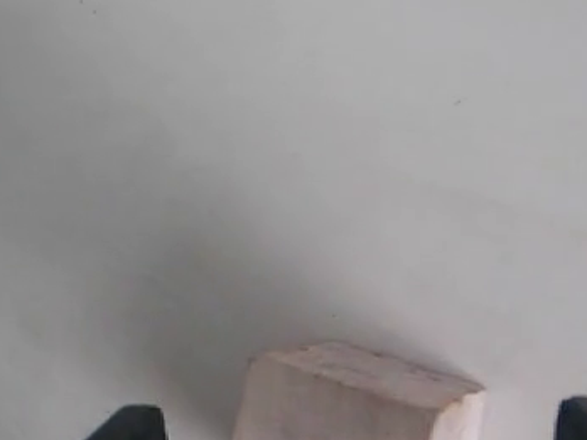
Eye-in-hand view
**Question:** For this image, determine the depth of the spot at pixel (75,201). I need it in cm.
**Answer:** About 24.1 centimetres.

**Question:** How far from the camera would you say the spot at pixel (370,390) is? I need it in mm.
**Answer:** About 153 millimetres.

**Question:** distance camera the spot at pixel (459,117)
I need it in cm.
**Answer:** About 19.0 centimetres.

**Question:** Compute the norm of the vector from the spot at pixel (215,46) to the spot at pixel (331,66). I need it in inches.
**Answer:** About 1.4 inches.

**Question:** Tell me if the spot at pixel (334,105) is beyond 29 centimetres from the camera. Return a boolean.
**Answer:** False

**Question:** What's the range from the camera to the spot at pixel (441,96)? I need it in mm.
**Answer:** About 193 millimetres.

